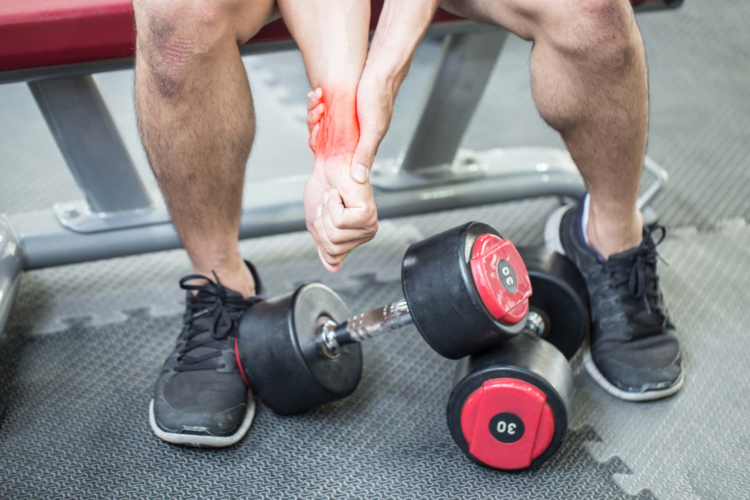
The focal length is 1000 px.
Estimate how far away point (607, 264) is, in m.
1.337
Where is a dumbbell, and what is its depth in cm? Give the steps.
Pixel: (436, 301)
Edge pixels: (243, 371), (524, 267)
Apparent span = √((524 − 243)² + (371 − 267)²) = 300 px
Real span ≈ 34.4 cm
Depth = focal length × real span ÷ apparent span = 1000 × 34.4 ÷ 300 = 114.7 cm
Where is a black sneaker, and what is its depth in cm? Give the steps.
Pixel: (622, 312)
Edge pixels: (577, 204), (658, 398)
Apparent span = √((658 − 577)² + (398 − 204)²) = 210 px
Real span ≈ 27.6 cm
Depth = focal length × real span ÷ apparent span = 1000 × 27.6 ÷ 210 = 131.4 cm
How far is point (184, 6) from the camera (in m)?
1.101
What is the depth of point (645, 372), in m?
1.297
